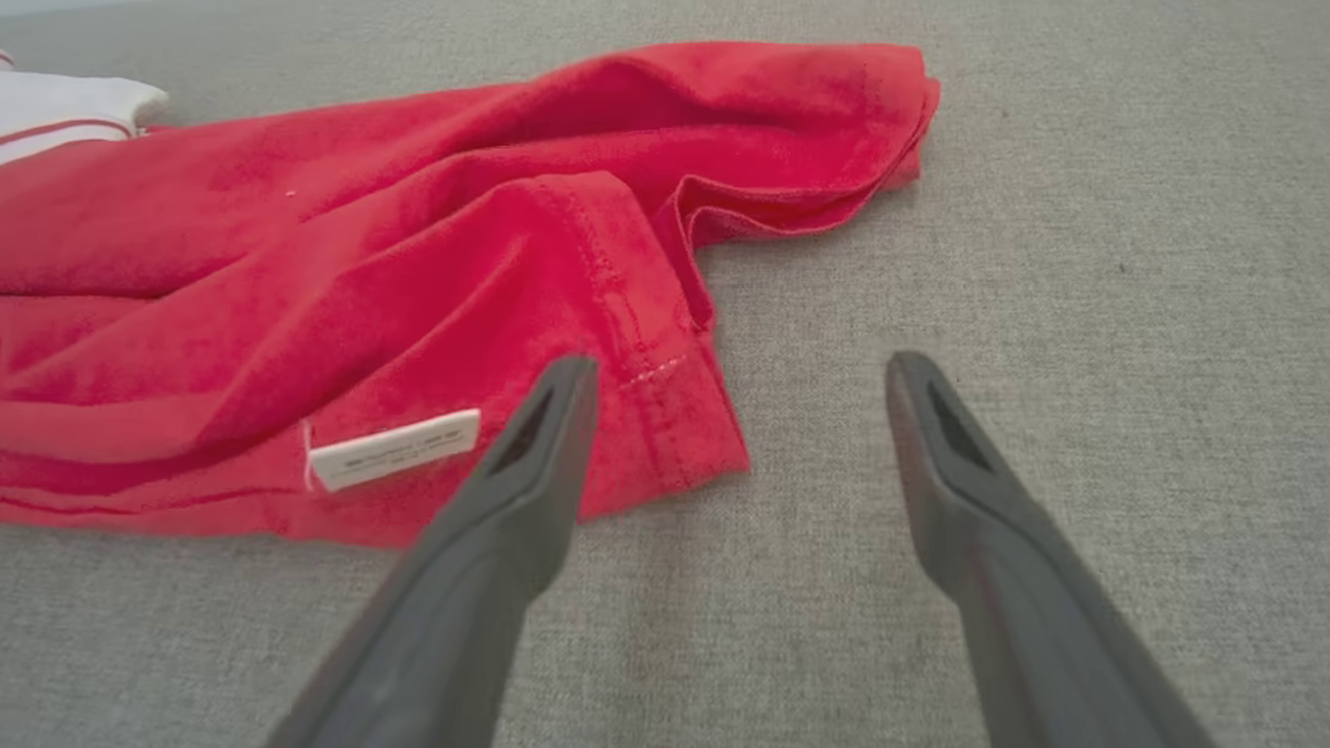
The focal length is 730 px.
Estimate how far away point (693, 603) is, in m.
0.149
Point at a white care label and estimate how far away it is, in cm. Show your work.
Position in the image: (354, 460)
Opposite edges: (314, 472), (479, 430)
Size in pixels = √((479 − 314)² + (472 − 430)²) = 170 px
Real size ≈ 2.9 cm
Depth = focal length × real size / size in pixels = 730 × 2.9 / 170 = 12.5 cm
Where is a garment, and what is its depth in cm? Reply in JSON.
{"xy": [122, 316], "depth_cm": 17.8}
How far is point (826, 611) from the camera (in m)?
0.146
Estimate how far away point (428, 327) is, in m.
0.153
